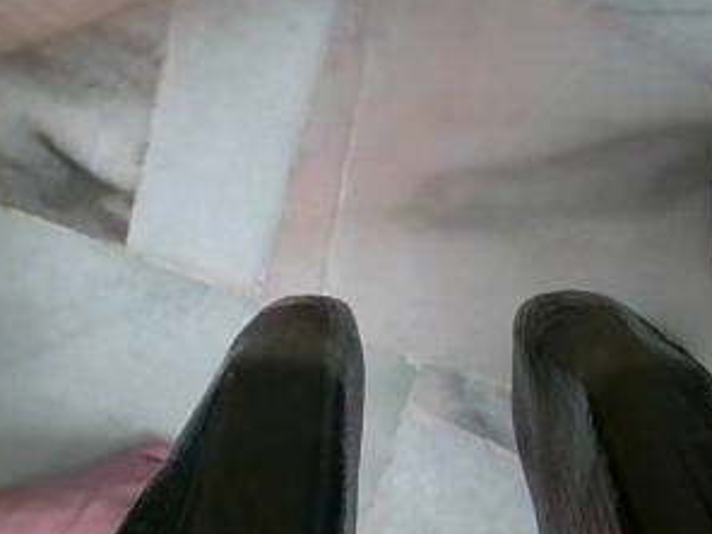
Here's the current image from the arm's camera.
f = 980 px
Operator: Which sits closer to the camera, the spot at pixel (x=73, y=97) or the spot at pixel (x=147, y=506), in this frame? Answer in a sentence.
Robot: The spot at pixel (x=147, y=506) is closer to the camera.
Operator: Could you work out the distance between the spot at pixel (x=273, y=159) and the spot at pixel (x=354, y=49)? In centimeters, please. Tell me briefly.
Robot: ~9.6 cm
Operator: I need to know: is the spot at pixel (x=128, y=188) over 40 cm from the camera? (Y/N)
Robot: Y
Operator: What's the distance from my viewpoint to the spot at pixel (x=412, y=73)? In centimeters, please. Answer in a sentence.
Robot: That's 67.7 cm.
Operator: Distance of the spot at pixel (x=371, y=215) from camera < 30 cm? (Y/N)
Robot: N
